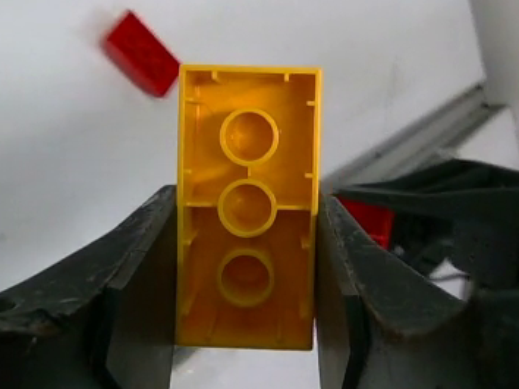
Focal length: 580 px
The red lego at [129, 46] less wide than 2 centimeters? no
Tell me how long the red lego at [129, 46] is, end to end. about 6.0 centimeters
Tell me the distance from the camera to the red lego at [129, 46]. about 41.8 centimeters
